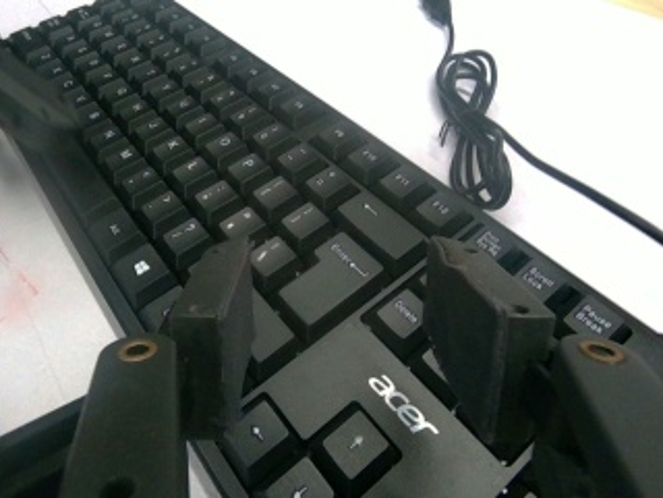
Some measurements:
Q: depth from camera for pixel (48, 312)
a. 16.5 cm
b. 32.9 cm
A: a
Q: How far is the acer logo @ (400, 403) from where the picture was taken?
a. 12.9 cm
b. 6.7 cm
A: a
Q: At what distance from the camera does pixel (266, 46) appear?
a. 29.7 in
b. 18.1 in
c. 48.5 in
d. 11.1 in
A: d
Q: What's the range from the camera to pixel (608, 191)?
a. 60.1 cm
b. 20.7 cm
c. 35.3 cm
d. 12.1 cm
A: b
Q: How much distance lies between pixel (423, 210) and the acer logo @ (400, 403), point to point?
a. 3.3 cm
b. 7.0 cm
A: b
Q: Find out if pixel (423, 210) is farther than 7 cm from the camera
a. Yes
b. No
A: a
